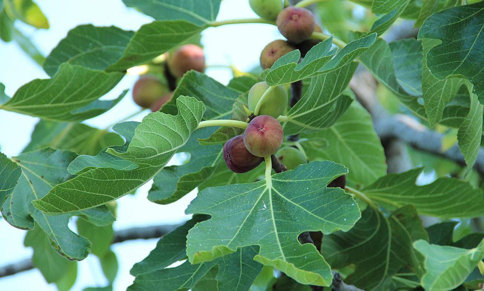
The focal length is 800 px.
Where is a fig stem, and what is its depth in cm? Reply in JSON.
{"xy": [241, 22], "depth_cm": 97.1}
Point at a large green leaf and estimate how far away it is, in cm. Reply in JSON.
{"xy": [274, 219], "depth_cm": 74.5}
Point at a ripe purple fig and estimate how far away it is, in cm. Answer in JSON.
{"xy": [263, 136], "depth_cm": 74.9}
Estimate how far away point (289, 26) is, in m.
0.898
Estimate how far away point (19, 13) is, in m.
1.136
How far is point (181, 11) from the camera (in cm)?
104.2
